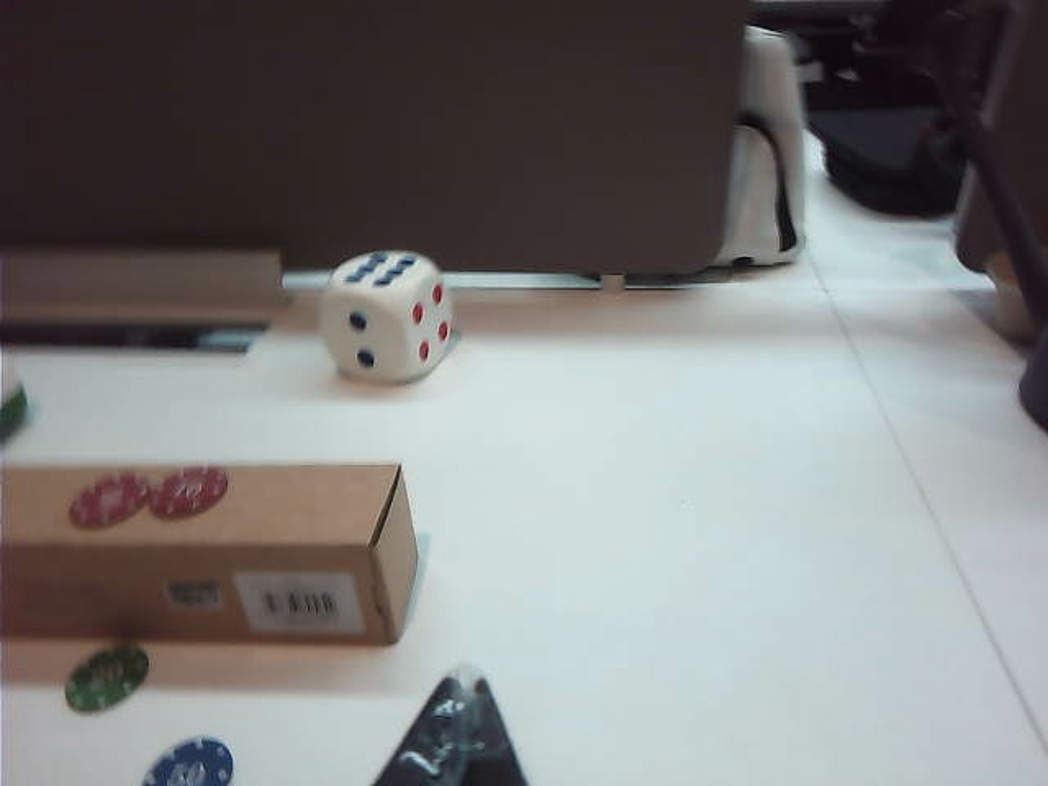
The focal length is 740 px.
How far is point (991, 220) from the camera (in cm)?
62.8
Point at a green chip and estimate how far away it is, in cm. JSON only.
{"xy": [107, 675], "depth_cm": 37.8}
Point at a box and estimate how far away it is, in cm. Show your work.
Position in the image: (198, 565)
Endpoints: (208, 465), (208, 642)
Size in pixels = 642 - 465 = 177 px
Physical size ~ 9.2 cm
Distance = focal length * physical size / size in pixels = 740 * 9.2 / 177 = 38.5 cm
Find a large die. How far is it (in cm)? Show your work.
Position in the image: (388, 316)
Endpoints: (319, 327), (452, 308)
Size in pixels = sqrt((452 - 319)**2 + (327 - 308)**2) = 134 px
Physical size ~ 10.9 cm
Distance = focal length * physical size / size in pixels = 740 * 10.9 / 134 = 60.2 cm
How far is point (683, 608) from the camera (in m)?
0.392
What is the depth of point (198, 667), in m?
0.380
